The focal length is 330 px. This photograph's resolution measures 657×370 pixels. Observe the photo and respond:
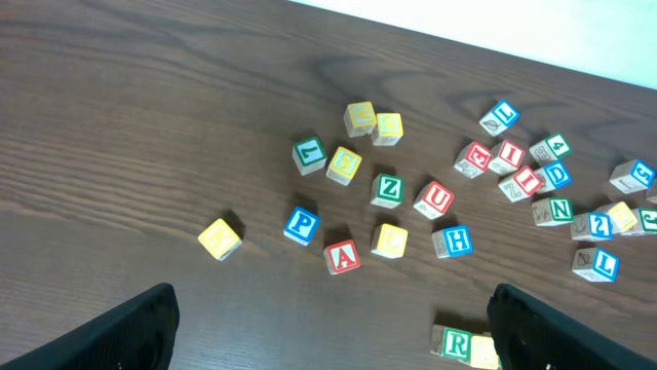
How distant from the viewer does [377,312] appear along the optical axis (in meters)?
0.367

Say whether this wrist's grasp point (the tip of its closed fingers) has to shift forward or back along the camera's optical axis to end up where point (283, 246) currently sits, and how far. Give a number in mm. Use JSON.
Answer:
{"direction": "forward", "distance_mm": 278}

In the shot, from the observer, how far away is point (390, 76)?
1.499ft

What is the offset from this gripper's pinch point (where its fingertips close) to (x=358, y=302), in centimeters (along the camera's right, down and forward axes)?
(3.2, 9.5, 27.2)

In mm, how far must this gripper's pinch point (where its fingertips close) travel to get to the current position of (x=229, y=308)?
288

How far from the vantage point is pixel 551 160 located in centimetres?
43.0

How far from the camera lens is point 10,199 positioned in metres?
0.345

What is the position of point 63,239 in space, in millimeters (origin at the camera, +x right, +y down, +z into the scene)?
(-277, 57, 342)

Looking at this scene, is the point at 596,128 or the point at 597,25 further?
the point at 596,128

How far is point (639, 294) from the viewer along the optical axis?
41.9 cm

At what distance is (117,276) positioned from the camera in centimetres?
33.9

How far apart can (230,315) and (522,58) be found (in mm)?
535

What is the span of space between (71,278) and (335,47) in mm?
408

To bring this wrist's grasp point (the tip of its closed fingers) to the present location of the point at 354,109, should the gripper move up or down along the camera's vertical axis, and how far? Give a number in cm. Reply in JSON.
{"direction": "up", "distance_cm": 12.4}

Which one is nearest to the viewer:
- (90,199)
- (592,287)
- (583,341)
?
(583,341)

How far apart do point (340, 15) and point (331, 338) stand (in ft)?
1.384

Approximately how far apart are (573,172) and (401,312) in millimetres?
314

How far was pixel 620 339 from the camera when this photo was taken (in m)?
0.399

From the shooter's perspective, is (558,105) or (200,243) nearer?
(200,243)

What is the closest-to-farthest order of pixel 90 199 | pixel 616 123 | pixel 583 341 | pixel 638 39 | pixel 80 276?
pixel 583 341 → pixel 80 276 → pixel 90 199 → pixel 638 39 → pixel 616 123

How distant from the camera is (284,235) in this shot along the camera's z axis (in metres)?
0.376

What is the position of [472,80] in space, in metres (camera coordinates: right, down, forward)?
(0.203, -0.150, 0.475)

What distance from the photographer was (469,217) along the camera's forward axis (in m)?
0.415

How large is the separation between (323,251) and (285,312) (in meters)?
0.076

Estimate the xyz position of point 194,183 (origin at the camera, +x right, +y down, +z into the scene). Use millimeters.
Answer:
(-155, -2, 378)

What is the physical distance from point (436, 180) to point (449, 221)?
5.4 cm

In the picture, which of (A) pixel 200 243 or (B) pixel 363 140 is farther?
(B) pixel 363 140
